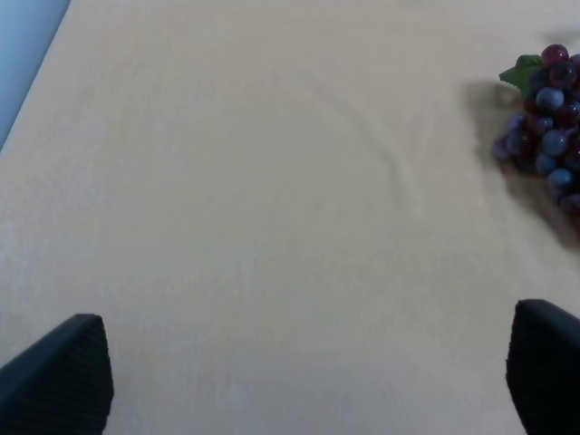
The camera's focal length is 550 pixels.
the spot at x=32, y=215-to-spot at x=318, y=26 depth gap: 111 mm
the spot at x=7, y=285 compared to the spot at x=381, y=111, nearer: The spot at x=7, y=285
Distance (the spot at x=318, y=26, the spot at x=7, y=285): 354 mm
the spot at x=194, y=118 camera depth: 477 mm
distance camera to the spot at x=251, y=106: 483 mm
camera depth of the spot at x=363, y=120: 475 mm
